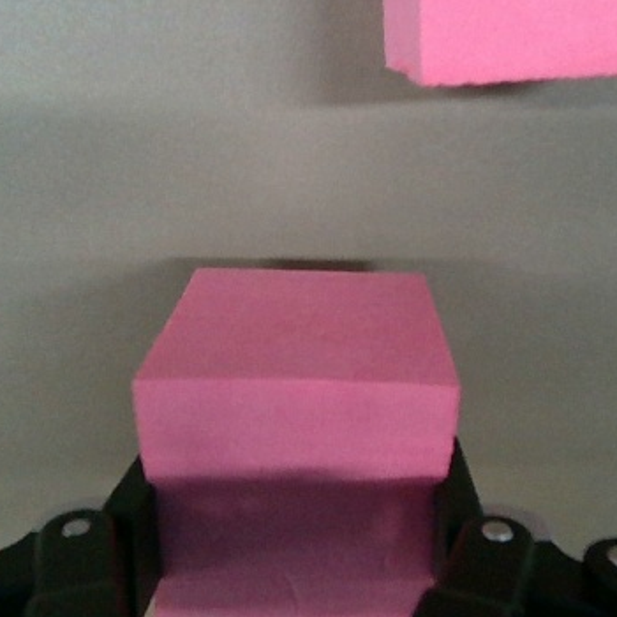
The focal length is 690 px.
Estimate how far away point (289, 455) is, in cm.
12.9
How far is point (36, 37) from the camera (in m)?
0.181
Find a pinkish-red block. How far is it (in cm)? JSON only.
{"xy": [297, 393], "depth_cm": 12.6}
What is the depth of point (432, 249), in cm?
20.6
